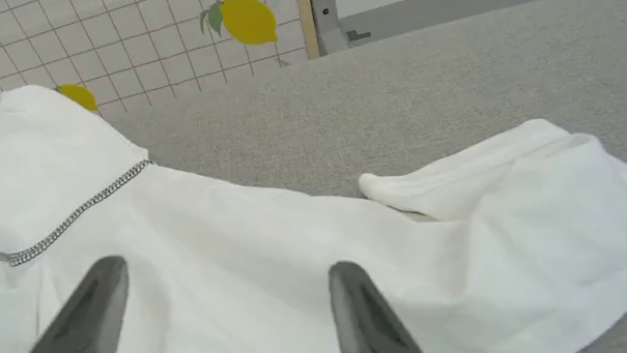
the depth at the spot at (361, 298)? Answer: I'd say 0.099 metres.
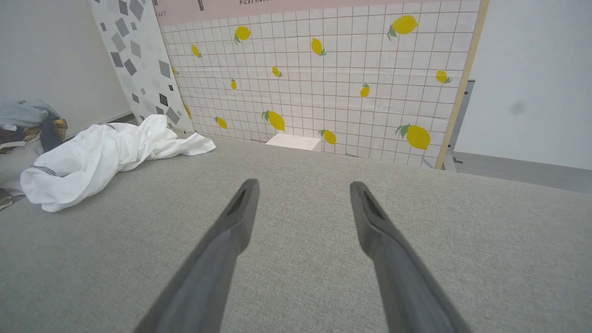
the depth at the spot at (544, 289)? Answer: I'd say 0.194 metres.
